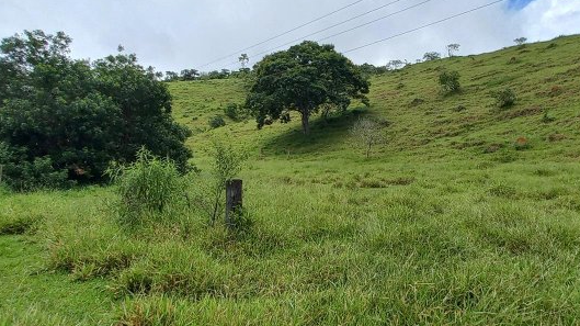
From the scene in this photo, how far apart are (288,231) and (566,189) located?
389 inches

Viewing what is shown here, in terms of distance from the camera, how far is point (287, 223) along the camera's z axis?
7.26m

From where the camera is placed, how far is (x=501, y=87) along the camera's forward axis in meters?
32.5

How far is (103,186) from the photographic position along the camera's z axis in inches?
714

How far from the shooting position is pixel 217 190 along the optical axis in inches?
295

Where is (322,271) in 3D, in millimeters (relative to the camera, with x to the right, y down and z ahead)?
(463, 1451, 4996)

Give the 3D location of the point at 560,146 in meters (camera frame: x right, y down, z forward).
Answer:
(15.04, -0.91, 19.05)

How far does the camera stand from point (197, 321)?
12.1 feet

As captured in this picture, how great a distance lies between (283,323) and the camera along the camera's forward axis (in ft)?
11.8

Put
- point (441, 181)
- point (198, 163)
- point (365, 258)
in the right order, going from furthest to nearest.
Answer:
point (198, 163)
point (441, 181)
point (365, 258)

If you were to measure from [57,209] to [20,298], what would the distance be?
5.83 m

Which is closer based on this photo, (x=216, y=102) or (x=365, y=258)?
(x=365, y=258)

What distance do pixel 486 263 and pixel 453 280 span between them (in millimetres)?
820

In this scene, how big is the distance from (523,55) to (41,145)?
46958 millimetres

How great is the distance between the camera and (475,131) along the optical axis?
2543cm

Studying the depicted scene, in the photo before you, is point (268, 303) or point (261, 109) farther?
point (261, 109)

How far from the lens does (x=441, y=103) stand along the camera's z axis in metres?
34.0

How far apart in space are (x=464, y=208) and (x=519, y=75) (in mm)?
33843

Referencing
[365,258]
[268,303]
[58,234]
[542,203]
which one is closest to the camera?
[268,303]

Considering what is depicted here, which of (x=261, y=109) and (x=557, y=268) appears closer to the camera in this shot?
(x=557, y=268)

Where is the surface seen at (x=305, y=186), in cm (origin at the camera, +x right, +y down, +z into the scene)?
(72, 96, 1569)

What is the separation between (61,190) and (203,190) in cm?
1111

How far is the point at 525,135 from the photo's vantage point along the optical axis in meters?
21.8
